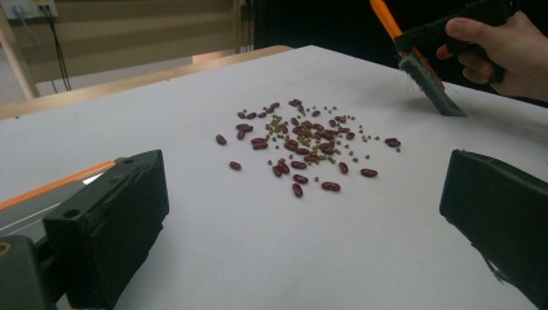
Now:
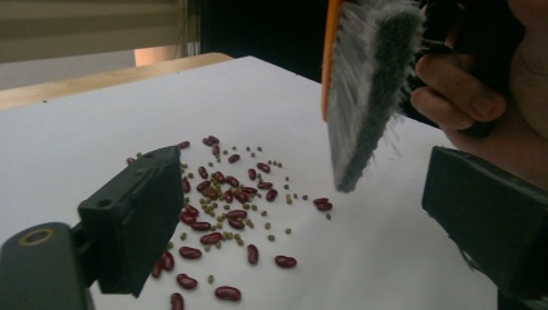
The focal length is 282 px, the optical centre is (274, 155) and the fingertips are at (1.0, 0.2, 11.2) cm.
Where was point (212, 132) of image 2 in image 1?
[295, 97]
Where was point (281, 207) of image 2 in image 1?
[359, 144]
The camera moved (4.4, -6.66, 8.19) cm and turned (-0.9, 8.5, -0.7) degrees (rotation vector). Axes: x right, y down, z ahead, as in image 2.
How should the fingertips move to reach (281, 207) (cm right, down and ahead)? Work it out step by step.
Same point in image 1: (359, 144)
Lens distortion: small
With the camera's turn undone = (359, 144) rotated by (0.9, -8.5, 0.7) degrees = (315, 141)
Disparity in y = 141 - 207 = -66 px
Pixels from centre = 141 - 155 = -14 px
Depth = (focal length * move down - pixels from centre * move ahead) / disparity = (282 * (-6.66) - (-14) * 8.19) / (-66) = (-1878.12 - (-114.66)) / (-66) = -1763.46 / (-66) = 26.7 cm
Right of the camera = (x - centre x) * depth / focal length = (281 - 274) * 26.7 / 282 = 0.7 cm
Down from the camera = (y - centre y) * depth / focal length = (207 - 155) * 26.7 / 282 = 4.9 cm
From the fingertips = (right, down, depth) - fingertips = (0.7, 4.9, 26.7) - (1.0, 0.2, 11.2) = (-0.3, 4.7, 15.5) cm
If I closed now, would that point be between the fingertips? no
